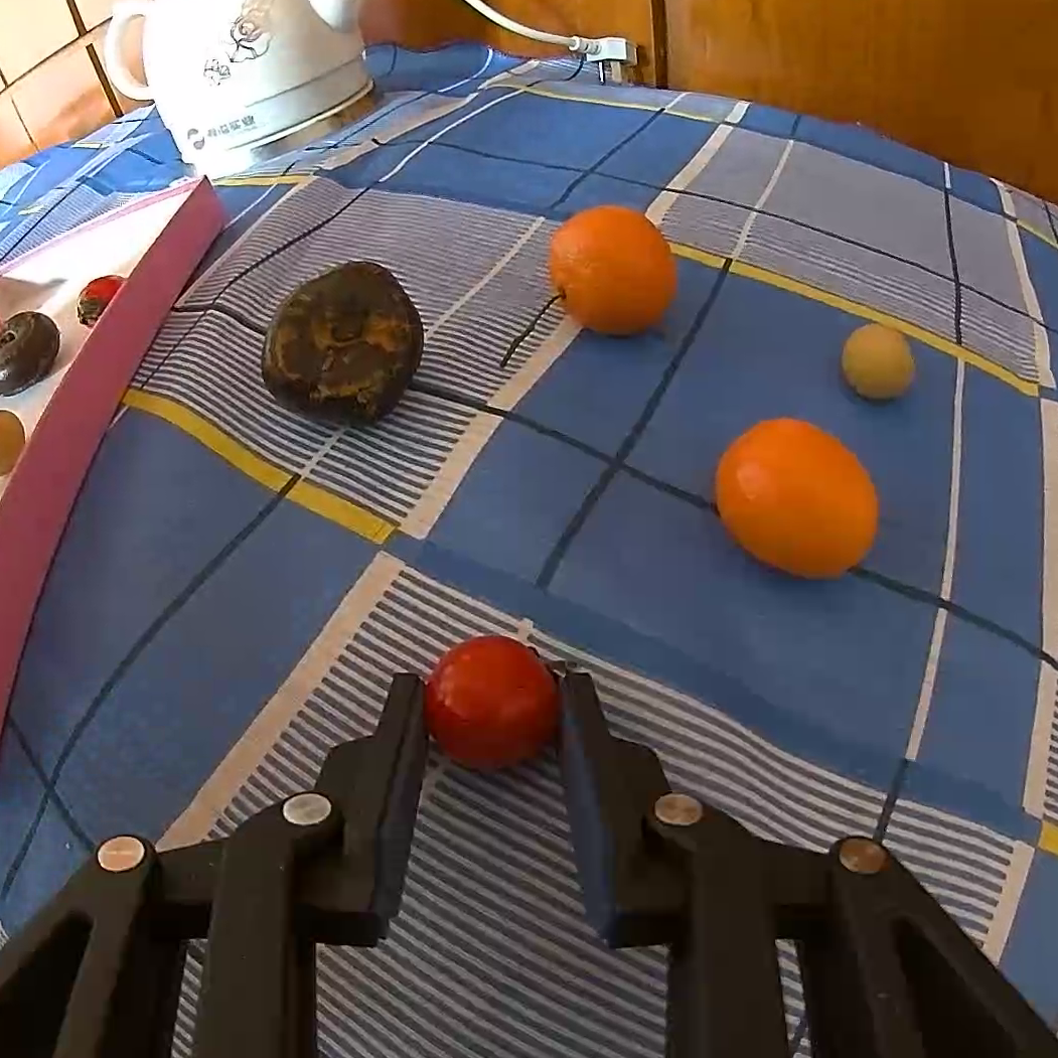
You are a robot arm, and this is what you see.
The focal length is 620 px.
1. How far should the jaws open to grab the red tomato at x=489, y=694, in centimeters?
2.5 cm
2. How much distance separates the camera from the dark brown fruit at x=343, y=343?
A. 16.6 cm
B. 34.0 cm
A
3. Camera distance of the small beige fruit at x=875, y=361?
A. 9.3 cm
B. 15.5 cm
B
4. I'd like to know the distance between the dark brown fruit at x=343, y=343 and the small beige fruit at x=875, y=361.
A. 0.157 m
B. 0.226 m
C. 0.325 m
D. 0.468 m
A
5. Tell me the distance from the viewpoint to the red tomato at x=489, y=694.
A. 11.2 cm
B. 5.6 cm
A
